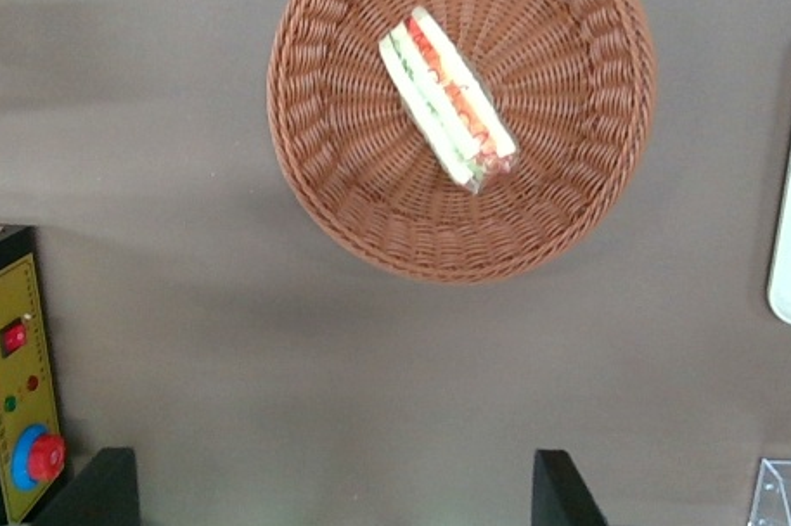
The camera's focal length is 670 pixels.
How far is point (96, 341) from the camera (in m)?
0.649
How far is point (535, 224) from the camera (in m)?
0.559
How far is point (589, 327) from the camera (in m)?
0.620
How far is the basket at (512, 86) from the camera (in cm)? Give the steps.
True size ≈ 28.9 cm
Edge pixels: (269, 86), (653, 86)
Size in the image = 653 - 269 = 384 px
Distance = focal length · true size / size in the image = 670 · 28.9 / 384 = 50.4 cm
